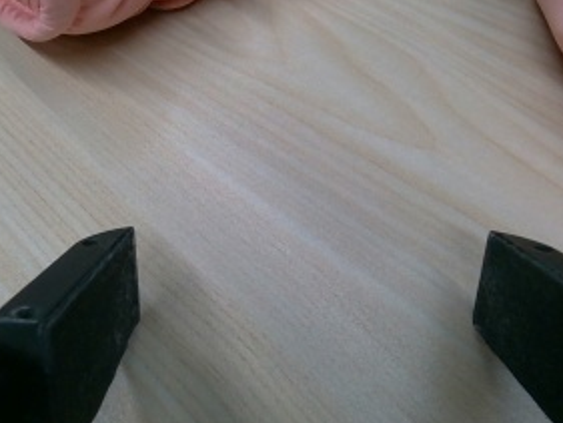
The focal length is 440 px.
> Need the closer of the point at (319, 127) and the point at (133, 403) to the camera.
the point at (133, 403)
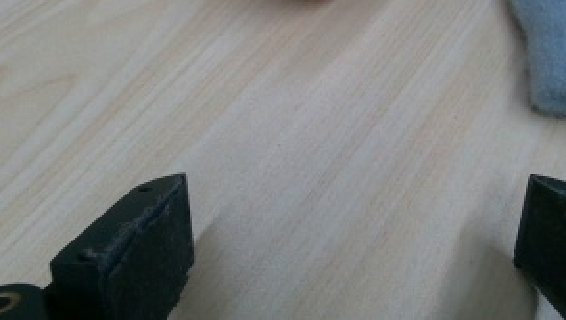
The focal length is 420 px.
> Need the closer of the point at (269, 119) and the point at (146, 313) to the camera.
the point at (146, 313)
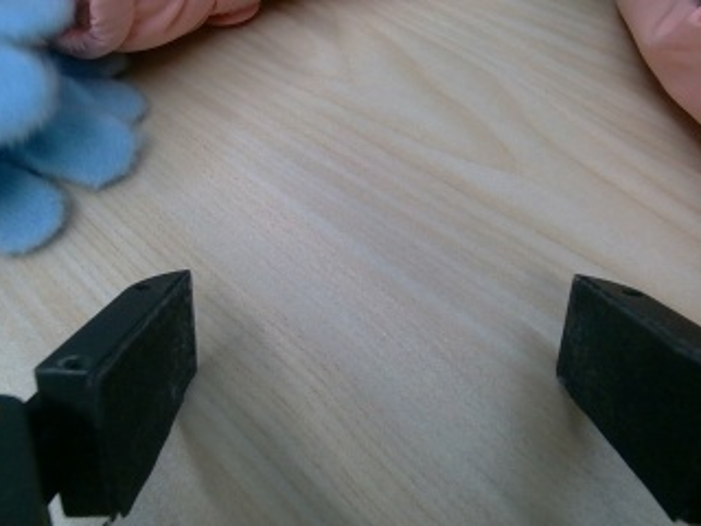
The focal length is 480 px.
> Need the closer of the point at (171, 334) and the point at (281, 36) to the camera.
the point at (171, 334)
